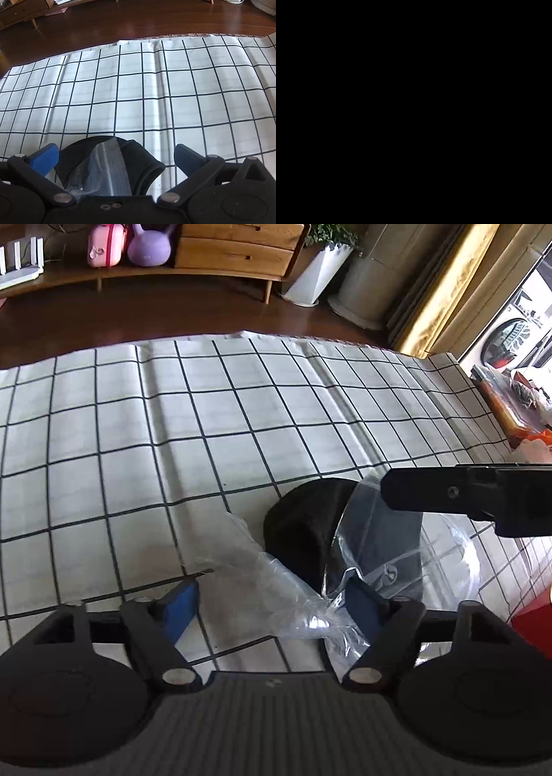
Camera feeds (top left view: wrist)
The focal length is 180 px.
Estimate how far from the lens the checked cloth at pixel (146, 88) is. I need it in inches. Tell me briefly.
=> Roughly 10 in from the viewpoint.
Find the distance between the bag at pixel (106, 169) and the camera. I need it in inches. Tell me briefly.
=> Around 6 in.
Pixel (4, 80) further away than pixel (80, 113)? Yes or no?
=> yes
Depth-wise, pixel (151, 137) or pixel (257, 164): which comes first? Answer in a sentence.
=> Pixel (257, 164) is the nearer one.
